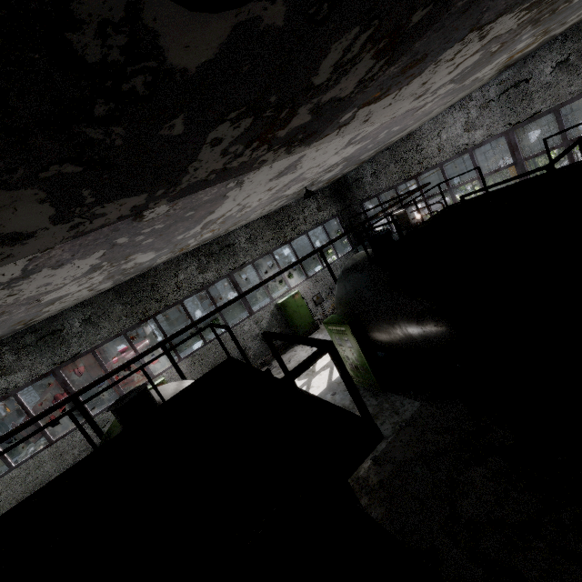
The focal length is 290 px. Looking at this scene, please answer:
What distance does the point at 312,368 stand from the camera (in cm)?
1237

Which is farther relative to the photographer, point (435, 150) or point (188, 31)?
point (435, 150)

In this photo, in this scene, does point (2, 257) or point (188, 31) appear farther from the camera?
point (2, 257)

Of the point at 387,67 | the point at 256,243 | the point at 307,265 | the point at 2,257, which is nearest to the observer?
the point at 2,257

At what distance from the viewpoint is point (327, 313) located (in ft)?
56.8

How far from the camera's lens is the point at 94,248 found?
5395 mm

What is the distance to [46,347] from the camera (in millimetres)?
11141

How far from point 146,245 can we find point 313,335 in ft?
34.0

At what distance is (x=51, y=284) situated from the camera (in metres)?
6.35

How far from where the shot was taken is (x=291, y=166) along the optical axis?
7301 mm

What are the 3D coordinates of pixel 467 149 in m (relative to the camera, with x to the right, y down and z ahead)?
(7.27, -5.81, 11.95)

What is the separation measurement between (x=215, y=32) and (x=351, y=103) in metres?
3.56

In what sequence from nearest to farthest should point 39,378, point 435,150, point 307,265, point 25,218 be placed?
point 25,218 → point 39,378 → point 435,150 → point 307,265

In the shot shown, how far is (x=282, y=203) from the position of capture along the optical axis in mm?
14547

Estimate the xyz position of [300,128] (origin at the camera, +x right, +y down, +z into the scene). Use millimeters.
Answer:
(157, -2667, 4781)

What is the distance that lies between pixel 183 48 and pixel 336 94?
9.22ft

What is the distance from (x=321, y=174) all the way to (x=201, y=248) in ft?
21.8

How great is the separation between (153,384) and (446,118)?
14.2 meters

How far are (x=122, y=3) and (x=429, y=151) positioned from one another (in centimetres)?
1446

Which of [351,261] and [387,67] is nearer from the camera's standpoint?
[387,67]

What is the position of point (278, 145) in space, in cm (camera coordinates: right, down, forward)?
(-21, -252, 503)

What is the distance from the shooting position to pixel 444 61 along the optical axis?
525 centimetres

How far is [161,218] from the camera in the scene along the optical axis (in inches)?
227
